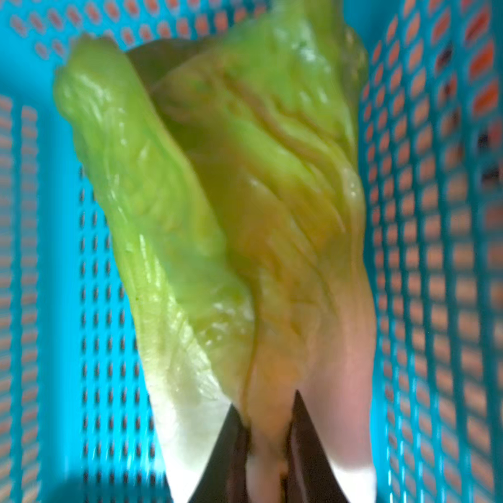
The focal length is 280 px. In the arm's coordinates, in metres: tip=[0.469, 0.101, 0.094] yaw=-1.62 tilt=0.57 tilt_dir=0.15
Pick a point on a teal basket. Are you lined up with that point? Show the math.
Teal basket: pixel (24, 275)
Spot straight below the gripper: (270, 406)
Error right in the image ≈ -0.158 m
Error up in the image ≈ 0.039 m
Image right, in the arm's axes = (cos(yaw), sin(yaw)) = (cos(-1.62), sin(-1.62)) = (-0.049, -0.999)
Image up, in the arm's axes = (-sin(yaw), cos(yaw)) = (0.999, -0.049)
Move = error right · image right + error up · image up = -0.158 · (-0.049, -0.999) + 0.039 · (0.999, -0.049) = (0.047, 0.156) m
Target = tip + move = (0.469, 0.101) + (0.047, 0.156) = (0.516, 0.257) m
Length of the move = √(0.047² + 0.156²) = 0.163 m
Lined up (within 0.02 m)? 0.163 ≥ 0.02, so no
